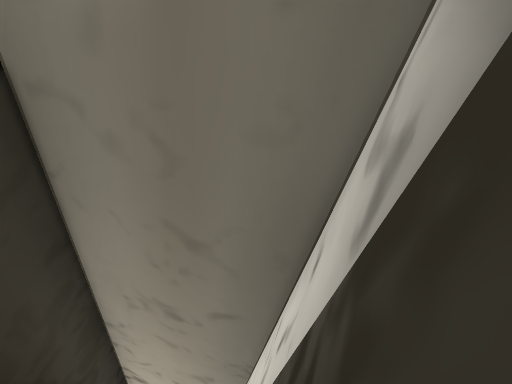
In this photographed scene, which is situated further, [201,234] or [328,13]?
[201,234]

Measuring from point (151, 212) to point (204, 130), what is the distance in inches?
2.55

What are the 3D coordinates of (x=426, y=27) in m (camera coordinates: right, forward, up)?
(0.037, 0.076, 0.036)

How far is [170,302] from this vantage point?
0.763ft

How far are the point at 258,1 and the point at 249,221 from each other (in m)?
0.085

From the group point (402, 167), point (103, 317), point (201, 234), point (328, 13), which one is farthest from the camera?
point (103, 317)

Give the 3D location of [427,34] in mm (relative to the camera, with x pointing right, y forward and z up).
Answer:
(36, 72, 33)

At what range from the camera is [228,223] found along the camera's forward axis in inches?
6.04

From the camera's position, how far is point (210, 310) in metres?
0.219

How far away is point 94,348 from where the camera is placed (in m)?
0.317

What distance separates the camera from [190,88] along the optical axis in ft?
0.370

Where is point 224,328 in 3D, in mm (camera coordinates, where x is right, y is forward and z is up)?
(-21, 231, -91)

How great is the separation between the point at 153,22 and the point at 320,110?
0.056m

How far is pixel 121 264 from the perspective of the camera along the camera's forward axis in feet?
0.720

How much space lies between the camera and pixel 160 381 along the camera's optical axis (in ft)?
1.267

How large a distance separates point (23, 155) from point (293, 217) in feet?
0.423

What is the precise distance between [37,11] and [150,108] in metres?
0.046

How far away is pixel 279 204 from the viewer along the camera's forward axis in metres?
0.134

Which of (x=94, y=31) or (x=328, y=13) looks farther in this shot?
(x=94, y=31)

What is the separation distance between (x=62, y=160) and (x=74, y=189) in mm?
19

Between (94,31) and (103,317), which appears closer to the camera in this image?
(94,31)

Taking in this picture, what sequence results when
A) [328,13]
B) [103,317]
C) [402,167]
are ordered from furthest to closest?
[103,317], [328,13], [402,167]

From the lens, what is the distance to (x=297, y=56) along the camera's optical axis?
0.094 m
